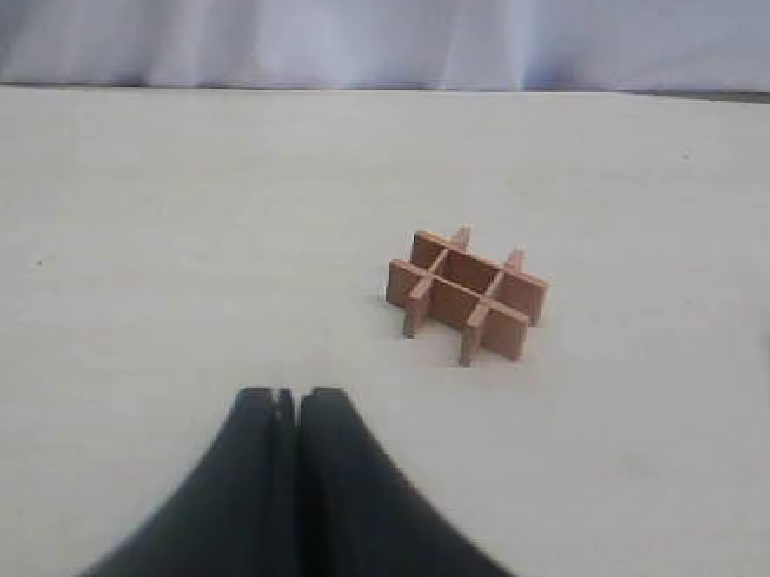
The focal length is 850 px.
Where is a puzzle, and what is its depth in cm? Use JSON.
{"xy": [485, 299], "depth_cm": 41.2}
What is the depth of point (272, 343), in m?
0.417
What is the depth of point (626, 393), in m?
0.394
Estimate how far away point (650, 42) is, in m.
0.674
